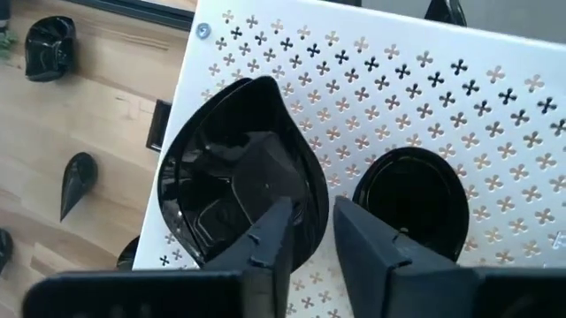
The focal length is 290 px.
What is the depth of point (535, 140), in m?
0.13
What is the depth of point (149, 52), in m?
0.37
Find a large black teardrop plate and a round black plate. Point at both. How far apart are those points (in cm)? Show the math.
Large black teardrop plate: at (238, 168), depth ≈ 14.9 cm
Round black plate: at (411, 203), depth ≈ 13.4 cm
Gap in the image plane ≈ 8.6 cm
Depth gap = 14.9 - 13.4 = 1.5 cm
Total distance = √(gap in the image plane² + depth gap²) = √(8.6² + 1.5²) = 8.7 cm
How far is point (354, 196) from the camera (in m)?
0.14
